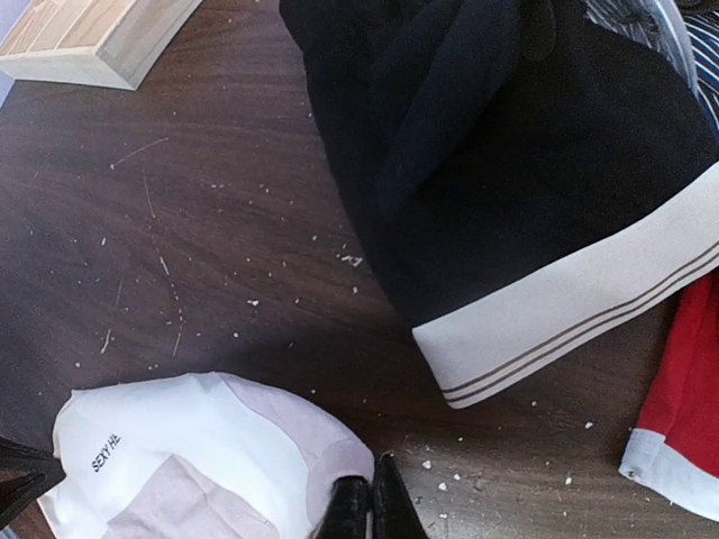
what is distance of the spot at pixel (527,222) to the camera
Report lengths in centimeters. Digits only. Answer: 12.7
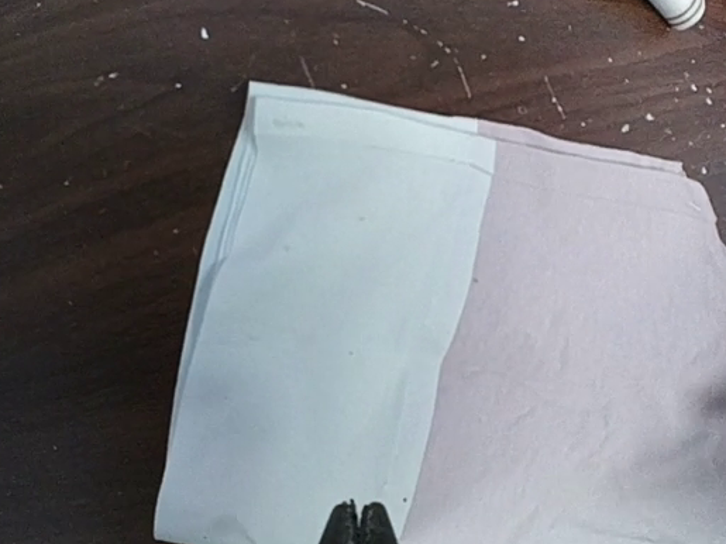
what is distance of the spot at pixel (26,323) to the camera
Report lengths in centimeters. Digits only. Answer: 12.2
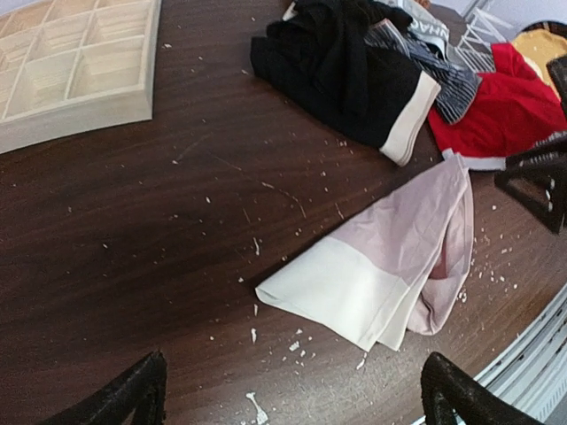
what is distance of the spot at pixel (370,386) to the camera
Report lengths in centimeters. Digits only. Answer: 24.9
